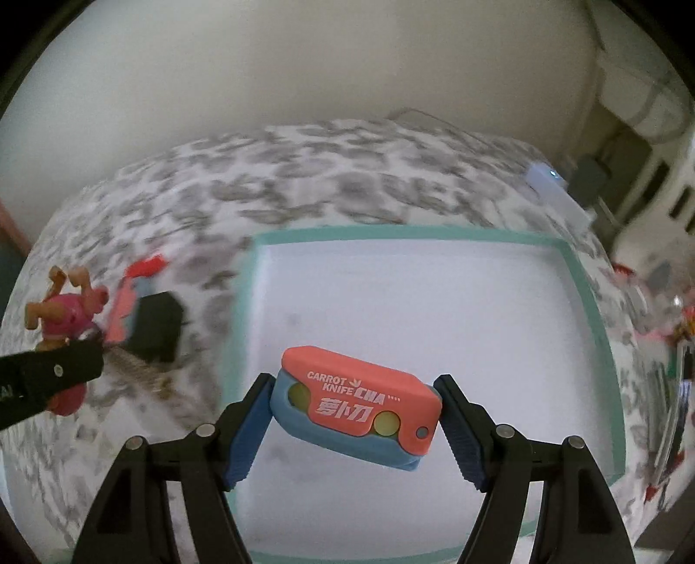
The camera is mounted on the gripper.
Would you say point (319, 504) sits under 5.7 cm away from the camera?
no
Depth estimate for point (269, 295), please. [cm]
Roughly 20.9 cm.
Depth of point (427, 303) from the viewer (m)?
Around 0.202 m.
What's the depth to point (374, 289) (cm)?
The depth is 20.8 cm.
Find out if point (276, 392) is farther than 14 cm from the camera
no
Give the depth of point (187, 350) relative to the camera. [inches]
Close to 7.5 in.
